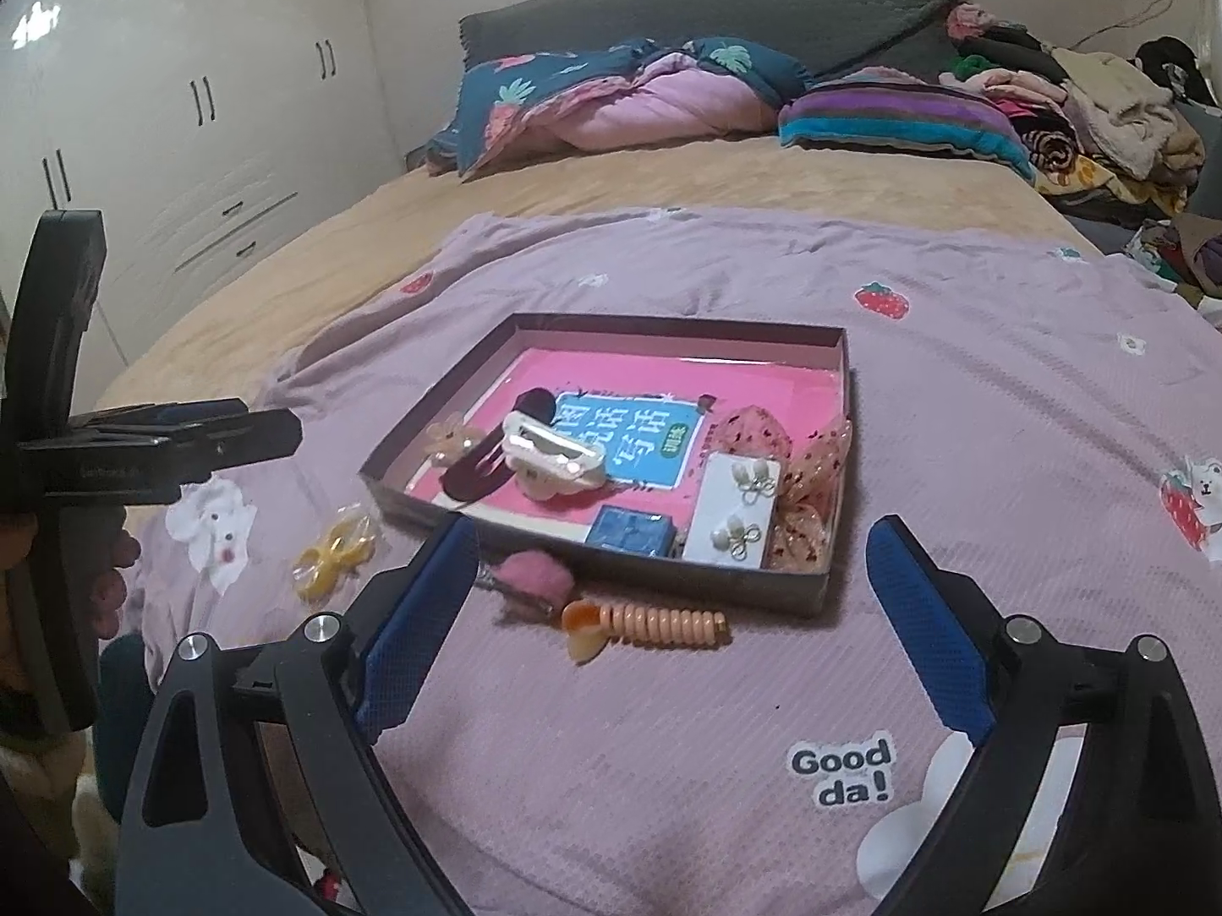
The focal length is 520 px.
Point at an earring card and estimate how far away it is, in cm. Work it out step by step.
Pixel: (732, 517)
Edge pixels: (695, 503), (770, 518)
Size in the image = sqrt((770 - 695)**2 + (518 - 503)**2) = 76 px
Real size ~ 4.1 cm
Depth = focal length * real size / size in the image = 520 * 4.1 / 76 = 28.1 cm
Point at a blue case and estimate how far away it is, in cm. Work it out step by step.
Pixel: (632, 530)
Edge pixels: (591, 525), (675, 540)
Size in the image = sqrt((675 - 591)**2 + (540 - 525)**2) = 85 px
Real size ~ 4.6 cm
Depth = focal length * real size / size in the image = 520 * 4.6 / 85 = 28.1 cm
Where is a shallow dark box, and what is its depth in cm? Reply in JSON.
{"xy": [812, 581], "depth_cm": 22.1}
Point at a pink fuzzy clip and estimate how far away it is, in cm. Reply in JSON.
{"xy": [528, 578], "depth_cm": 24.6}
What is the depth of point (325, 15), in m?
1.73
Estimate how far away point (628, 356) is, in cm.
45.5
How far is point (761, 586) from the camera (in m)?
0.23
